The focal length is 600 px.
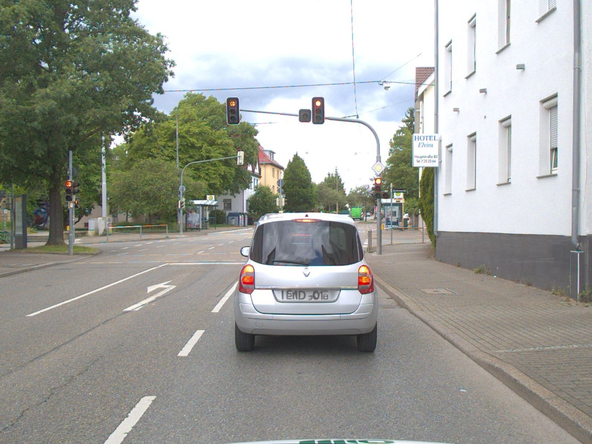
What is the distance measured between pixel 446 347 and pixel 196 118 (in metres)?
64.4

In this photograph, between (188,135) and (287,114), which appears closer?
(287,114)

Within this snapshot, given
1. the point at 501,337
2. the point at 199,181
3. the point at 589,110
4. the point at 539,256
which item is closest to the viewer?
the point at 501,337

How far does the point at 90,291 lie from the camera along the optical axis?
43.0 feet

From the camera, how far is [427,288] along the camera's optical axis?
12.1 m

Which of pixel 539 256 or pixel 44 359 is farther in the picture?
pixel 539 256

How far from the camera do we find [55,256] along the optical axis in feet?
83.1

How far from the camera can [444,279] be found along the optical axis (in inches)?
537

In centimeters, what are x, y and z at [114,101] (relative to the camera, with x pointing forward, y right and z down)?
(2744, -824, -521)

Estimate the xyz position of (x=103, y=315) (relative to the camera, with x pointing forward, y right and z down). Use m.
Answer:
(9.48, -3.01, 1.40)

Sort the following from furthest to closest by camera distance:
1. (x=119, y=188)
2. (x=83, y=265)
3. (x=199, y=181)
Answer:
(x=199, y=181) → (x=119, y=188) → (x=83, y=265)

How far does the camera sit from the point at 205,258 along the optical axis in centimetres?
2310

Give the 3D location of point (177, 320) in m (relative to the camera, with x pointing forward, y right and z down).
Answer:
(8.87, -1.74, 1.39)

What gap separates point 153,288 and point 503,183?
8194 millimetres

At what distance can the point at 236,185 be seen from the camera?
7194 centimetres

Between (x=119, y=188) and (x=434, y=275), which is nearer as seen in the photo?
(x=434, y=275)

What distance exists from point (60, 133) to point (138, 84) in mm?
5098

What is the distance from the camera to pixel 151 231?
52.5 metres

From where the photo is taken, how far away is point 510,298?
10525 millimetres

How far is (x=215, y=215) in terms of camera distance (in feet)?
247

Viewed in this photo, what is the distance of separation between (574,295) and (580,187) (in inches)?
70.2

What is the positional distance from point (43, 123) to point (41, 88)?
18.2ft

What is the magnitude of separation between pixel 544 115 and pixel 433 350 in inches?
260
